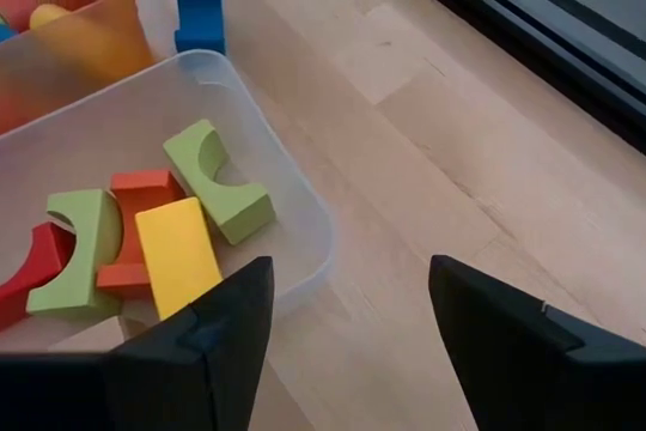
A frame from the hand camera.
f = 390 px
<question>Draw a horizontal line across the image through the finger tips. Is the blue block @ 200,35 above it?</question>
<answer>Yes</answer>
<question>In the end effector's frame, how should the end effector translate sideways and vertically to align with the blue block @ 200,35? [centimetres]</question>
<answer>Left: 8.8 centimetres, up: 7.8 centimetres</answer>
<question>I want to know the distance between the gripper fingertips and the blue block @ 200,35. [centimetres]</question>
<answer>21.6 centimetres</answer>
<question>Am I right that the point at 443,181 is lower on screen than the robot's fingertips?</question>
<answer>No</answer>
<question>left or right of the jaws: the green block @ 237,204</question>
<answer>Left</answer>
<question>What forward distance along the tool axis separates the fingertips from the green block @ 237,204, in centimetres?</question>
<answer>9.1 centimetres</answer>
